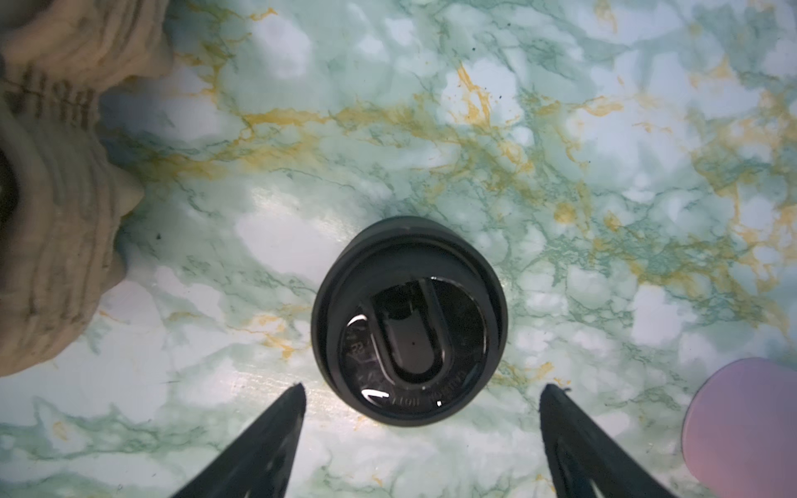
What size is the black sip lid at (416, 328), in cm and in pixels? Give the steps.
Real span ≈ 8.2 cm
Endpoints: (331, 269), (488, 379)
Span in pixels = sqrt((488 - 331)^2 + (379 - 269)^2) = 192 px
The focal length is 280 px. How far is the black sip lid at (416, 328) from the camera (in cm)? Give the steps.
Distance from the camera = focal length * real span / span in pixels = 280 * 8.2 / 192 = 12.0 cm
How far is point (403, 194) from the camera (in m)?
0.169
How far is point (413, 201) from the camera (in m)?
0.170
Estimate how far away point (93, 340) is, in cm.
15.9
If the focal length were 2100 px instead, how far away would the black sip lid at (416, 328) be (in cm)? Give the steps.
Distance from the camera = focal length * real span / span in pixels = 2100 * 8.2 / 192 = 89.7 cm
